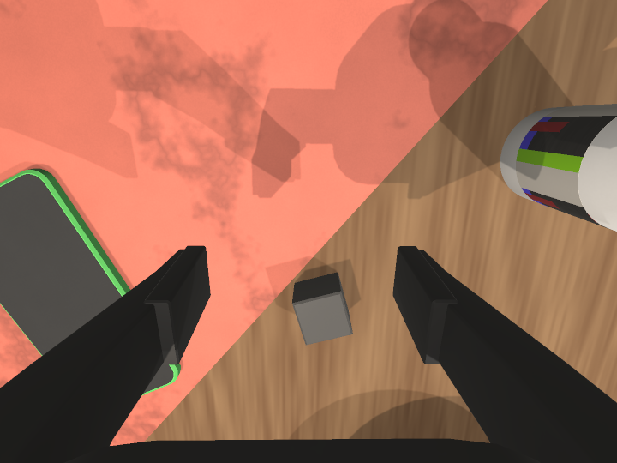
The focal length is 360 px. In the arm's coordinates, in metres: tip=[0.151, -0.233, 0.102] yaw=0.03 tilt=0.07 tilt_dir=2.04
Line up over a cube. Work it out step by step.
Cube: pixel (321, 309)
Going straight down, the gripper lands at: (305, 221)
Offset right in the image ≈ 0.009 m
Offset up in the image ≈ -0.039 m
Image right, in the arm's axes = (cos(yaw), sin(yaw)) = (cos(0.03), sin(0.03)) = (1.000, 0.030)
Image up, in the arm's axes = (-sin(yaw), cos(yaw)) = (-0.030, 1.000)
Move = offset right · image right + offset up · image up = 0.009 · (1.000, 0.030) + (-0.039) · (-0.030, 1.000) = (0.010, -0.039) m
Target = tip + move = (0.151, -0.233) + (0.010, -0.039) = (0.161, -0.272) m
Distance to move = √(0.010² + (-0.039)²) = 0.040 m
Lined up already (within 0.02 m)? 0.040 ≥ 0.02, so no
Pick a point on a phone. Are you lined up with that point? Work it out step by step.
Phone: pixel (54, 265)
Going straight down, the gripper lands at: (305, 221)
Offset right in the image ≈ -0.137 m
Offset up in the image ≈ -0.024 m
Image right, in the arm's axes = (cos(yaw), sin(yaw)) = (cos(0.03), sin(0.03)) = (1.000, 0.030)
Image up, in the arm's axes = (-sin(yaw), cos(yaw)) = (-0.030, 1.000)
Move = offset right · image right + offset up · image up = -0.137 · (1.000, 0.030) + (-0.024) · (-0.030, 1.000) = (-0.136, -0.028) m
Target = tip + move = (0.151, -0.233) + (-0.136, -0.028) = (0.015, -0.261) m
Distance to move = √((-0.136)² + (-0.028)²) = 0.139 m
Lined up (within 0.02 m)? 0.139 ≥ 0.02, so no
